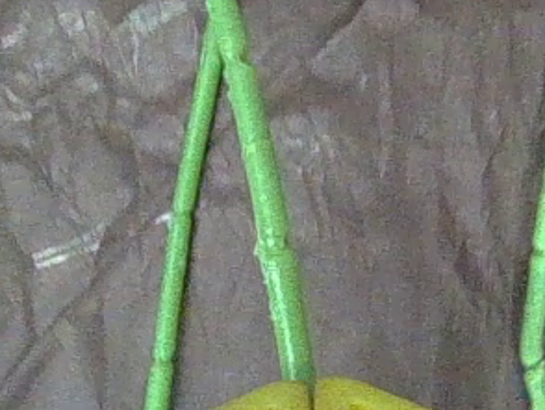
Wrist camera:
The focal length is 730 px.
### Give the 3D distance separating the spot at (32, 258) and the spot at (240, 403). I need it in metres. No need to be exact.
~0.11 metres

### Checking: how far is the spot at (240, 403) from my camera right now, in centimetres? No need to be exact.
~8 centimetres

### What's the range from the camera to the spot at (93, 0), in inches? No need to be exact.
~7 inches

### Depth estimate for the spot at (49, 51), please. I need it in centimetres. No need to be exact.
~18 centimetres

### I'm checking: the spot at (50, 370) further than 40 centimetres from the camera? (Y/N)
N

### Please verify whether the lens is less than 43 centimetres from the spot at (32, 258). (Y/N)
Y

